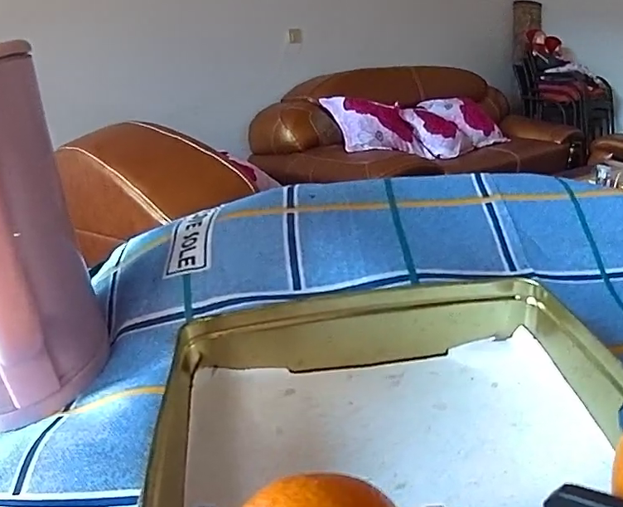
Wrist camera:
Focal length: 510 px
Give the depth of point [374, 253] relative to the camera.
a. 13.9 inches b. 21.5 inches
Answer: a
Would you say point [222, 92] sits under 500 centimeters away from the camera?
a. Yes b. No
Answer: a
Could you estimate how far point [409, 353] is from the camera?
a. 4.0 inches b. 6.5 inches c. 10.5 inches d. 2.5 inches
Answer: c
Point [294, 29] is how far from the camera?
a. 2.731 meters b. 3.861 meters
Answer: a
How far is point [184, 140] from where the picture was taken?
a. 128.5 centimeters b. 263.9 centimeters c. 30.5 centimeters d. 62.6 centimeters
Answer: a
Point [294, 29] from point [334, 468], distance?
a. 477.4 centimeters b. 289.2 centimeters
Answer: b
